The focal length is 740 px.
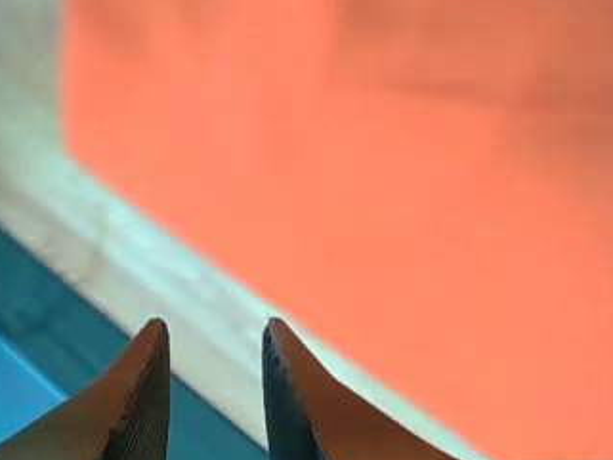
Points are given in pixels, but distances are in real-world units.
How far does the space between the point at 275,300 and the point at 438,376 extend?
6.9 centimetres

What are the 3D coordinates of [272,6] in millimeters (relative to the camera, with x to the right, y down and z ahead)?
(-10, -65, 217)

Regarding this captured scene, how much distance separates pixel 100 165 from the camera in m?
0.316

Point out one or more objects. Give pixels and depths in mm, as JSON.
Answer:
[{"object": "orange cloth", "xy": [480, 65], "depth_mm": 190}]

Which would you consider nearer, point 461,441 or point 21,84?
point 461,441

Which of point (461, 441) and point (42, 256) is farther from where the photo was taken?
point (42, 256)

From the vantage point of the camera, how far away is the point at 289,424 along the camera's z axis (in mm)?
96

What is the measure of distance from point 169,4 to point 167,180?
77 millimetres

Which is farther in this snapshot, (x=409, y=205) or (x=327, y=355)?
(x=327, y=355)

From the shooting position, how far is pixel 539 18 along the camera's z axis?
0.176 metres

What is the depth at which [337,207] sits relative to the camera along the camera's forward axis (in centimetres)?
24.7

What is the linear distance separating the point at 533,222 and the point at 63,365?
1.110ft

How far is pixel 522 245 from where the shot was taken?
21.3cm

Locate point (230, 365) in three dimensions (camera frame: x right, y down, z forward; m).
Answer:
(-0.036, 0.063, 0.342)

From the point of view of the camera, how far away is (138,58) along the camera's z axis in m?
0.264

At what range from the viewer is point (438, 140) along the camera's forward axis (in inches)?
8.27

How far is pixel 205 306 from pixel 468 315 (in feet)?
0.431

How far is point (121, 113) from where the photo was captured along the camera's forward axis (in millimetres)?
288
